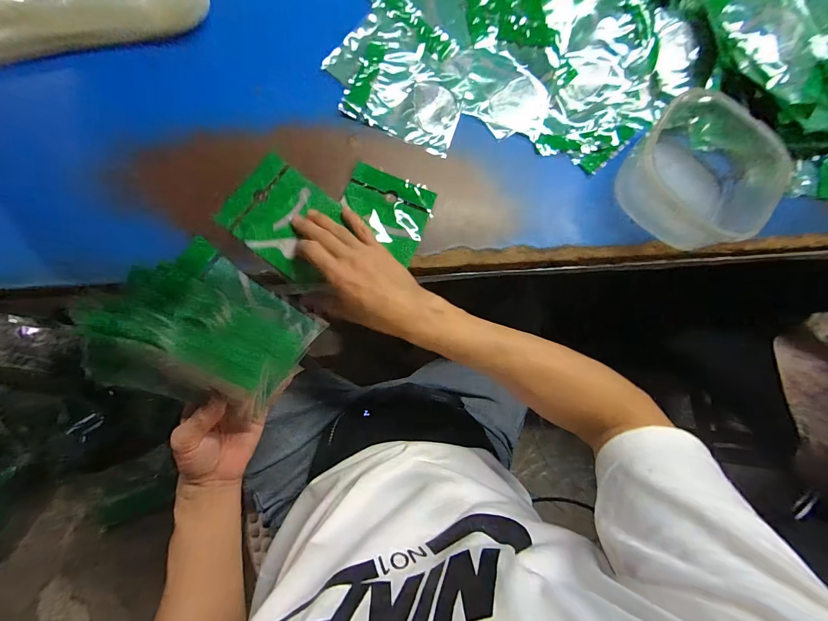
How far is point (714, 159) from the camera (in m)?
0.41
